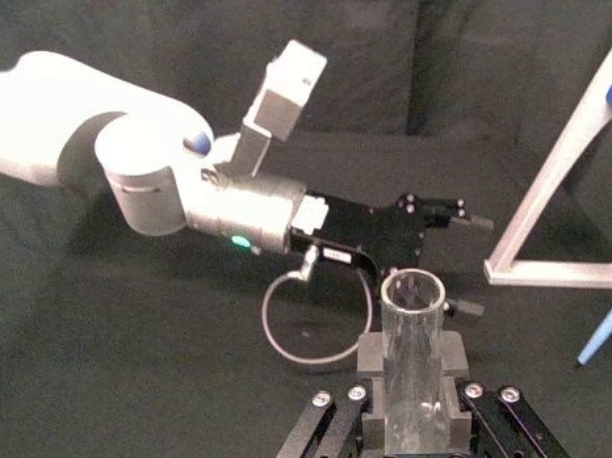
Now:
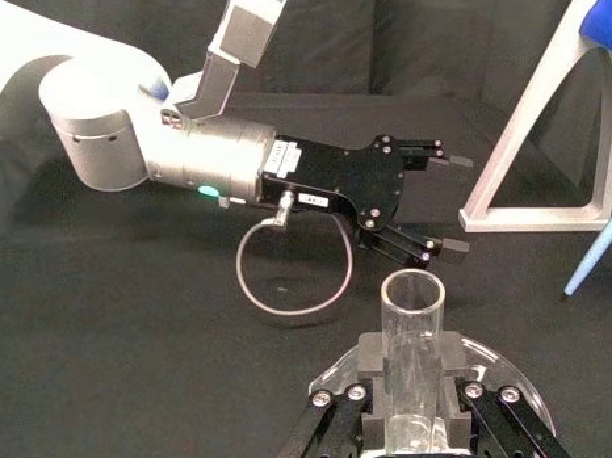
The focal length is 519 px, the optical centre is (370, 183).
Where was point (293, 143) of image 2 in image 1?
[321, 199]
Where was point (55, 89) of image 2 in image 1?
[110, 145]
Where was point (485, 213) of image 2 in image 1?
[509, 266]
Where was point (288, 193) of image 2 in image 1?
[313, 248]
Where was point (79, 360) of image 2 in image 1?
[115, 392]
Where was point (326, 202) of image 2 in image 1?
[348, 258]
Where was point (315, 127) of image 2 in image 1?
[350, 170]
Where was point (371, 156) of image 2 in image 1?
[394, 215]
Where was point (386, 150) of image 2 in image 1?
[409, 209]
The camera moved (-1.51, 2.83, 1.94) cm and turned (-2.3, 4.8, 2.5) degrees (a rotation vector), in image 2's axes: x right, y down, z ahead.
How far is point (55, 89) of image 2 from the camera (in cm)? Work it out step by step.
Match in image 1: (110, 145)
Lens distortion: small
Corrected for the turn = (110, 145) rotated by (2.3, -4.8, -2.5) degrees = (50, 135)
Parallax in y = 135 − 89 = 46 px
Pixels from centre = 135 − 183 = -48 px
Depth = (focal length × move down − pixels from centre × move ahead) ÷ parallax = (519 × 2.83 − (-48) × 1.94) ÷ 46 = (1468.77 − (-93.12)) ÷ 46 = 1561.89 ÷ 46 = 34.0 cm
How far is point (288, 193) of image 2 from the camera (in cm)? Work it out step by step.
Match in image 1: (313, 248)
Lens distortion: small
Corrected for the turn = (313, 248) rotated by (2.3, -4.8, -2.5) degrees = (271, 231)
Parallax in y = 231 − 193 = 38 px
Pixels from centre = 231 − 183 = 48 px
Depth = (focal length × move down − pixels from centre × move ahead) ÷ parallax = (519 × 2.83 − 48 × 1.94) ÷ 38 = (1468.77 − 93.12) ÷ 38 = 1375.65 ÷ 38 = 36.2 cm
